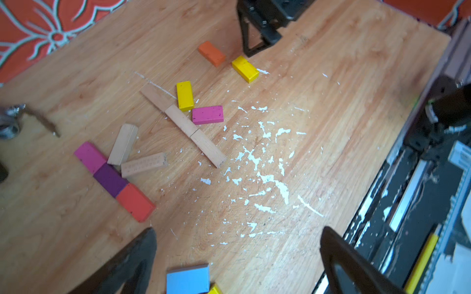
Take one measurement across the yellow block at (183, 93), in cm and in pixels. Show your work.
True span ≈ 6.2 cm
Opposite edges: (182, 82), (187, 111)
Span in the image = √((187 - 182)² + (111 - 82)²) = 29 px
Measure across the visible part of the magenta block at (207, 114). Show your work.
True span ≈ 6.1 cm
Opposite edges: (192, 117), (223, 113)
Span in the image = √((223 - 192)² + (117 - 113)²) = 31 px
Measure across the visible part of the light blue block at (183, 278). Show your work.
True span ≈ 6.4 cm
Opposite edges: (166, 278), (210, 278)
Span in the image = 210 - 166 = 44 px
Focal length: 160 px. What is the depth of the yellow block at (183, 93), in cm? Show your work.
Depth = focal length · true span / span in the image = 160 · 6.2 / 29 = 34.2 cm
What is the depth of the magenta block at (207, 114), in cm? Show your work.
Depth = focal length · true span / span in the image = 160 · 6.1 / 31 = 31.5 cm
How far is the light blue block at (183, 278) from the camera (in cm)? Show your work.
Depth = focal length · true span / span in the image = 160 · 6.4 / 44 = 23.3 cm
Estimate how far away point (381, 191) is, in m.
0.30
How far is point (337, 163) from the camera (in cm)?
31.0
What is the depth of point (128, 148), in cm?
31.2
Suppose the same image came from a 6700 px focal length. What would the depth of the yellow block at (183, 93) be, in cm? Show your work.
Depth = focal length · true span / span in the image = 6700 · 6.2 / 29 = 1432.4 cm
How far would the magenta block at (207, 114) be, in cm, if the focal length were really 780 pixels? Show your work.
Depth = focal length · true span / span in the image = 780 · 6.1 / 31 = 153.5 cm
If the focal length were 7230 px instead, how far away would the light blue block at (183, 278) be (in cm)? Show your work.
Depth = focal length · true span / span in the image = 7230 · 6.4 / 44 = 1051.6 cm
